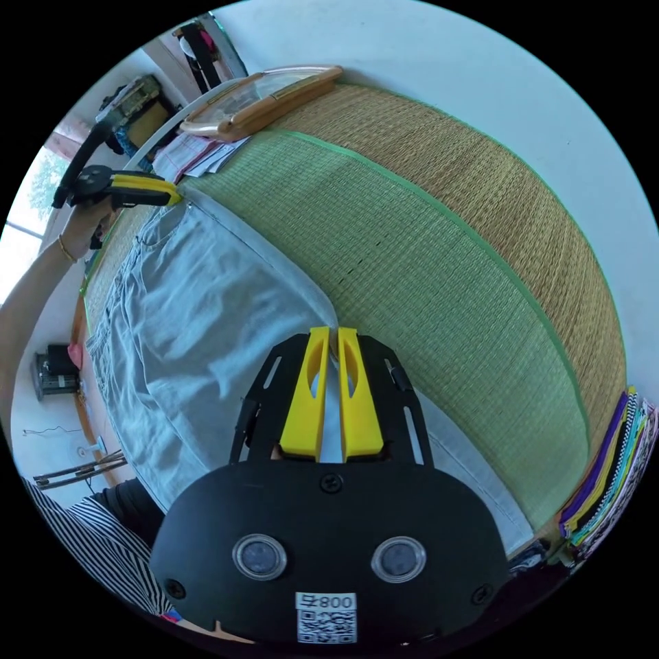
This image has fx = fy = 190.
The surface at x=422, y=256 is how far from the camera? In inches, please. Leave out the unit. 7.9
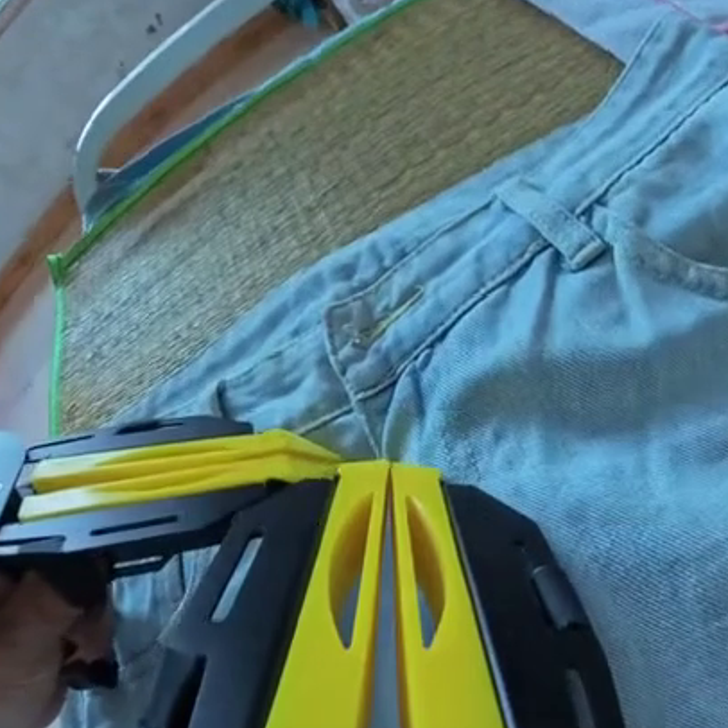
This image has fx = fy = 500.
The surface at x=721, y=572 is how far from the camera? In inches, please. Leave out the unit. 4.8
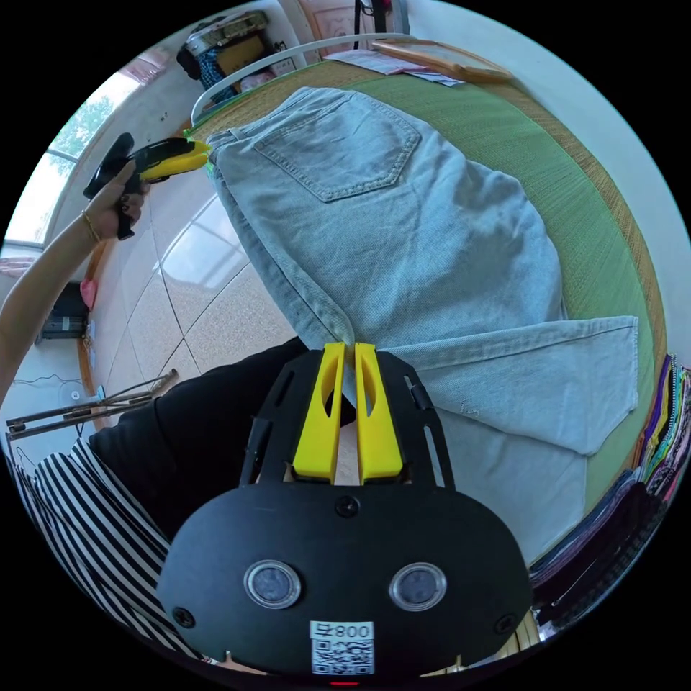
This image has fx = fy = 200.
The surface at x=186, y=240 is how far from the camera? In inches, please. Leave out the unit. 42.2
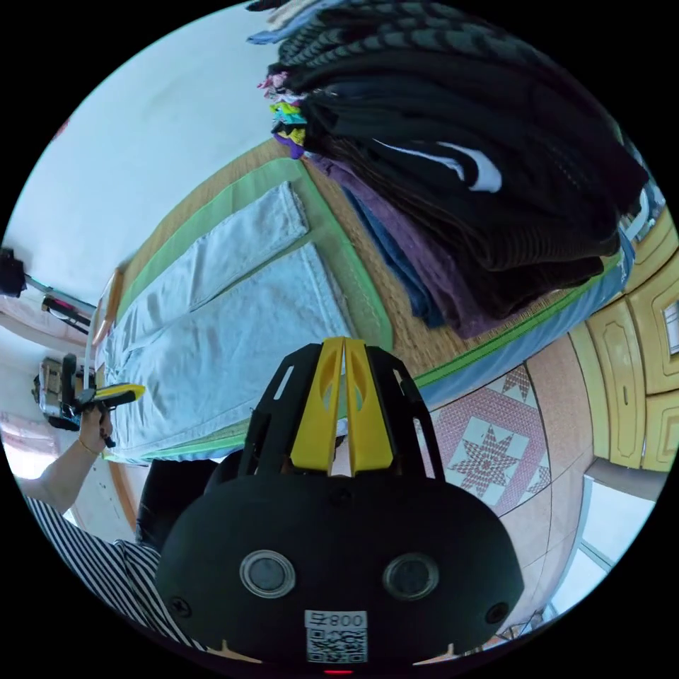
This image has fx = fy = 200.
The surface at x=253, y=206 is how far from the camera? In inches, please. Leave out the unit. 18.5
